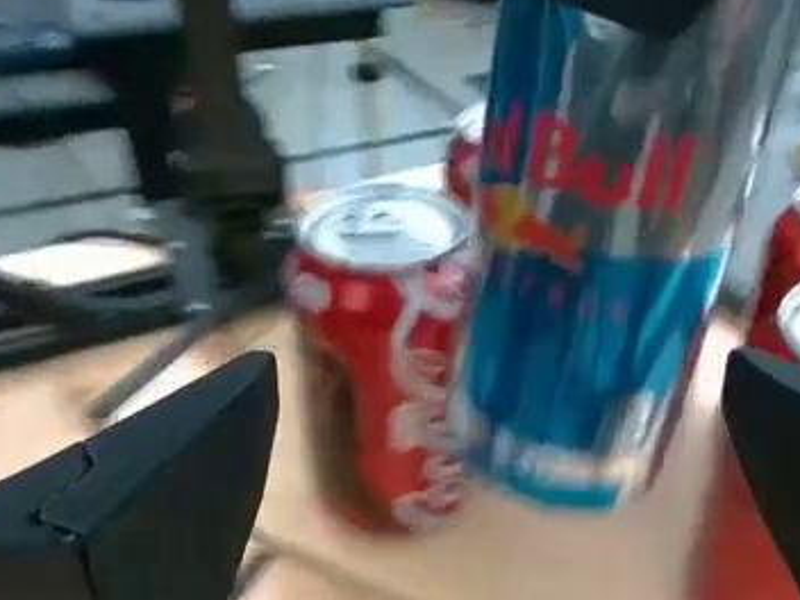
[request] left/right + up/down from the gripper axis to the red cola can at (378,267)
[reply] You'd move 3.0 centimeters left and 2.8 centimeters down.
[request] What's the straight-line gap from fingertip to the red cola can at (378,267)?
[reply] I'd put it at 11.9 centimeters.
